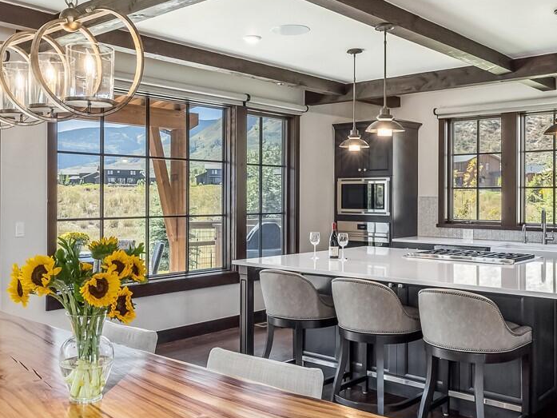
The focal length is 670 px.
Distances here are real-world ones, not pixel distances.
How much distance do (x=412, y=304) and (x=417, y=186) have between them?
3.43 meters

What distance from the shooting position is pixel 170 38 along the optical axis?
207 inches

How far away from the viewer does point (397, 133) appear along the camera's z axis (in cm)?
693

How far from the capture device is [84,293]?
1.70 m

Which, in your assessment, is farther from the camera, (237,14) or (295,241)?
(295,241)

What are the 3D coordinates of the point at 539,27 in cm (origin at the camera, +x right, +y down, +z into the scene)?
(184, -126, 495)

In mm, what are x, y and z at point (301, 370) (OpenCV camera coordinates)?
(71, 505, 2048)

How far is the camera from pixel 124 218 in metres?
5.68

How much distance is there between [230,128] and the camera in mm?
6652

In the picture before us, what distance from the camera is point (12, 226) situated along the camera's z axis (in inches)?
186

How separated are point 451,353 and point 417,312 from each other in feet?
1.76

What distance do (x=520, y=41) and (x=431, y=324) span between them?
289cm

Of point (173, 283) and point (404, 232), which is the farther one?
point (404, 232)

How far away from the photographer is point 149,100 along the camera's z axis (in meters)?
5.91

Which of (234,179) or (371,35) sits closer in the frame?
(371,35)

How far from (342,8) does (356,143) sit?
5.72 feet

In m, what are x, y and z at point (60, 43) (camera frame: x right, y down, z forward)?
(-0.68, -0.51, 2.13)

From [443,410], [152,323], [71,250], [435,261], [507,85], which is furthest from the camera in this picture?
[507,85]

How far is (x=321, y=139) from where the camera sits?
7785 mm

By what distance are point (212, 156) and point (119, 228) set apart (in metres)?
1.33

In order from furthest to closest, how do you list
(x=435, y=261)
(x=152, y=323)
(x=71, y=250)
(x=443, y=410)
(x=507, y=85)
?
(x=507, y=85) > (x=152, y=323) > (x=435, y=261) > (x=443, y=410) > (x=71, y=250)

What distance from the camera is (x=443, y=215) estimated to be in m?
7.29

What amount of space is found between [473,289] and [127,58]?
353cm
